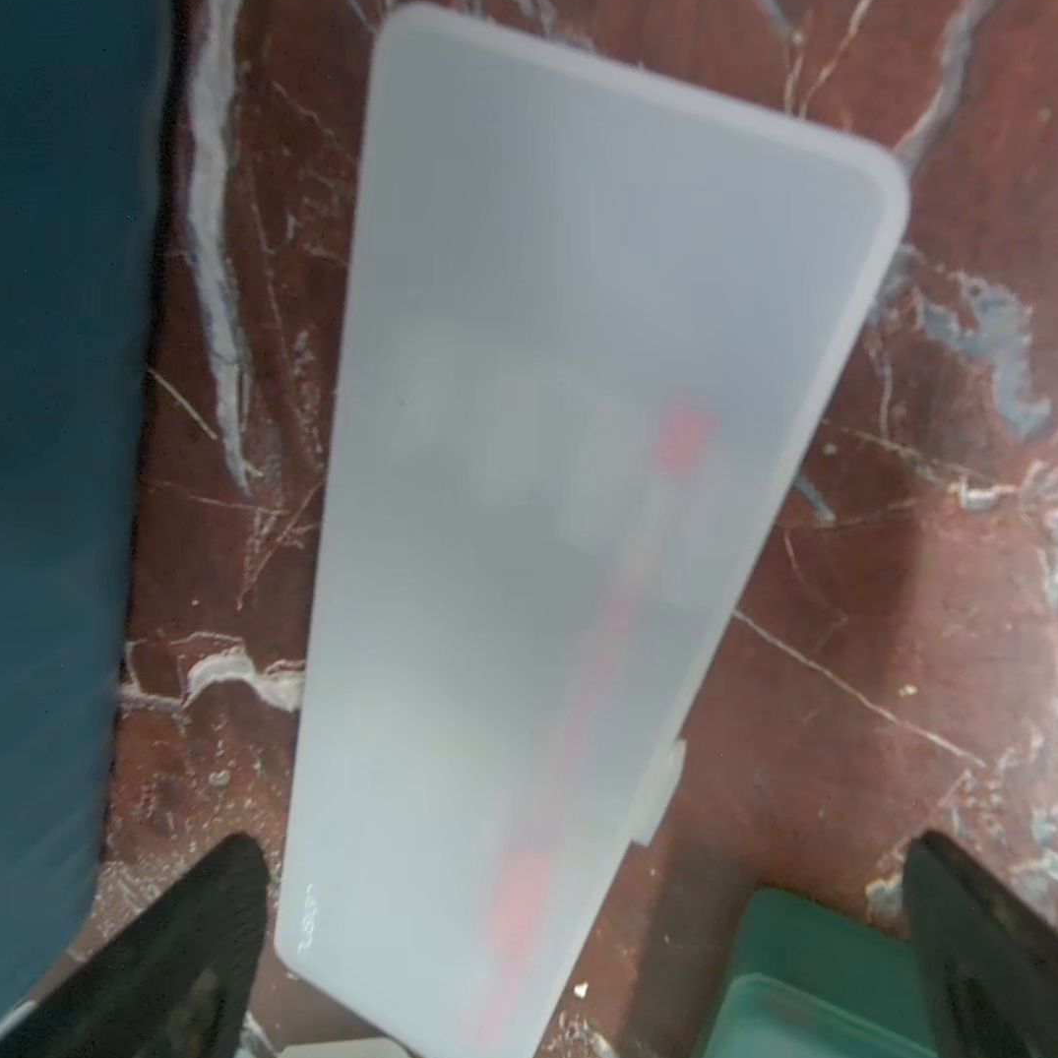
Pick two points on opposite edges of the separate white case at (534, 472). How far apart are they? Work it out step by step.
Physical size ≈ 19.6 cm
Endpoints: (364, 1015), (658, 77)
Size in the image = √((658 − 364)² + (1015 − 77)²) = 983 px
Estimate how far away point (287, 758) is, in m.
0.181
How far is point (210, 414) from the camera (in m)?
0.150
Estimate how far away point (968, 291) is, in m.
0.093
